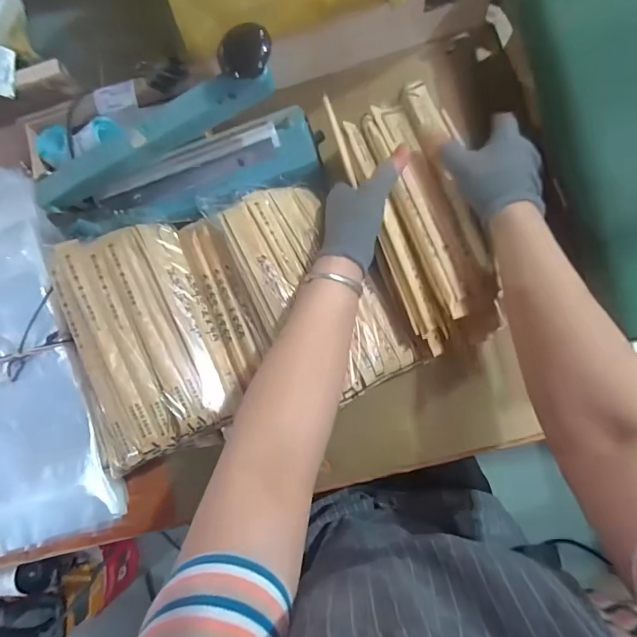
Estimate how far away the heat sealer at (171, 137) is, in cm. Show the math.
Edges: (53, 223), (303, 109)
Physical size: about 27.4 cm
Apparent size = sqrt((303 - 53)^2 + (223 - 109)^2) = 275 px
Focal length: about 390 px
Distance = focal length * physical size / apparent size = 390 * 27.4 / 275 = 38.9 cm
